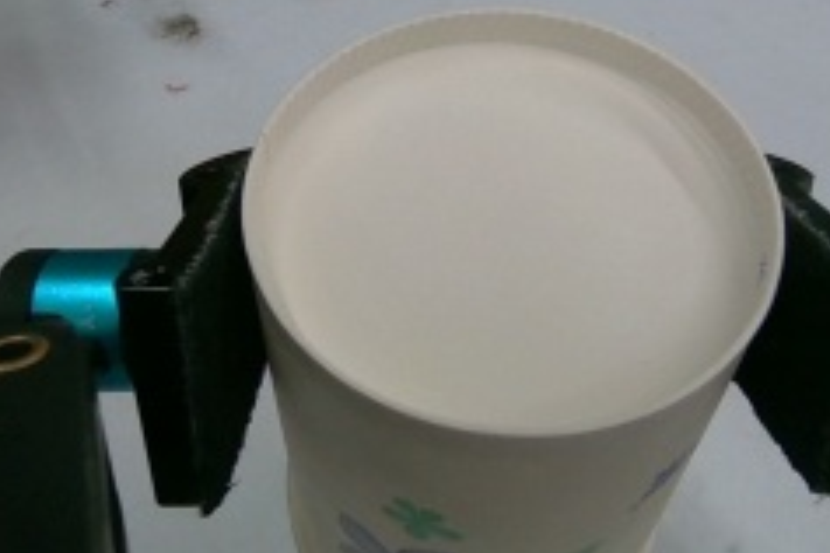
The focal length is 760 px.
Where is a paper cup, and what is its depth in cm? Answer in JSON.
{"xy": [513, 218], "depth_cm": 8.8}
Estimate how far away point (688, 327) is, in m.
0.081
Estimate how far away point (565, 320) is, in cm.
8.1
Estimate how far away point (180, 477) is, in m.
0.084
